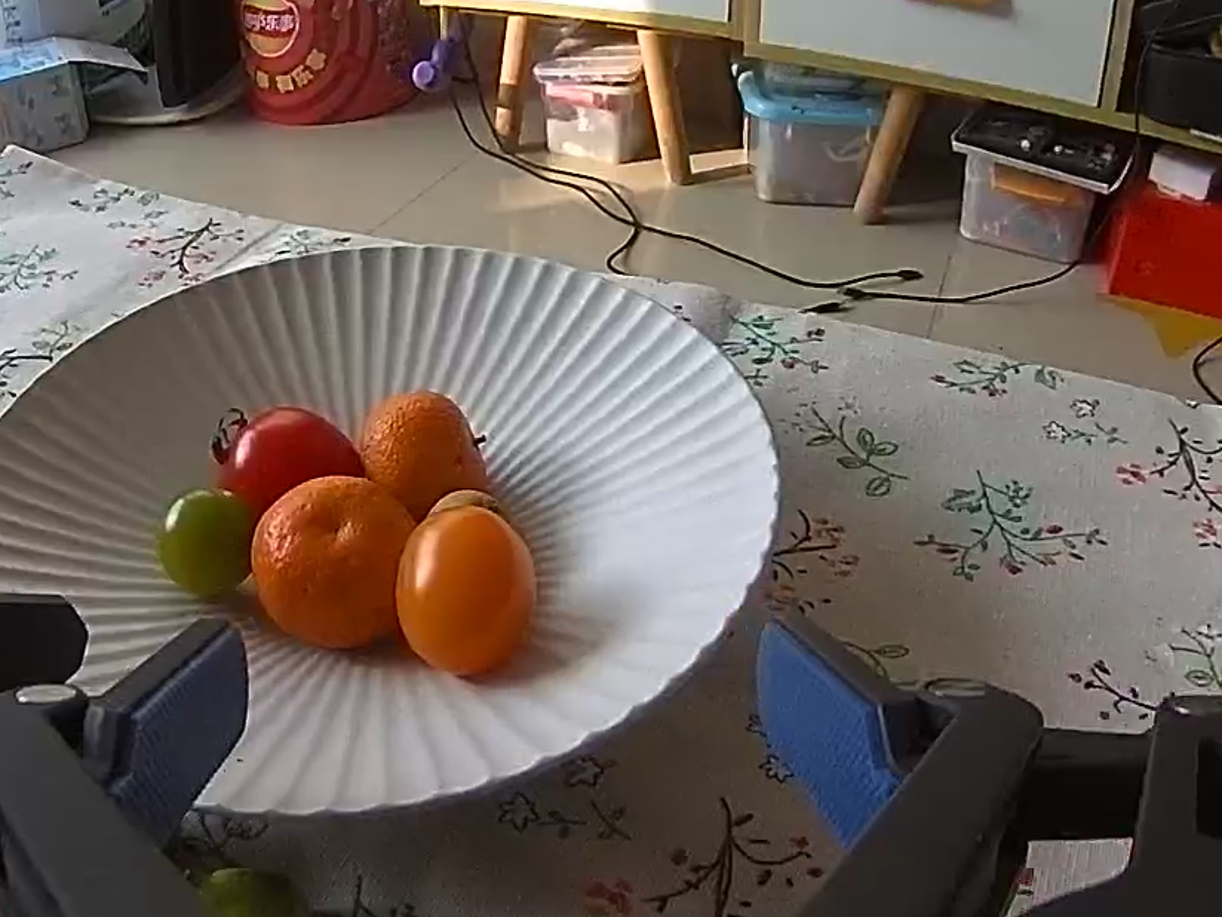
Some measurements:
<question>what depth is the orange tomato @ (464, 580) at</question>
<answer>That's 23.9 cm.</answer>
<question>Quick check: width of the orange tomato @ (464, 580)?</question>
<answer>The orange tomato @ (464, 580): about 3.1 cm.</answer>
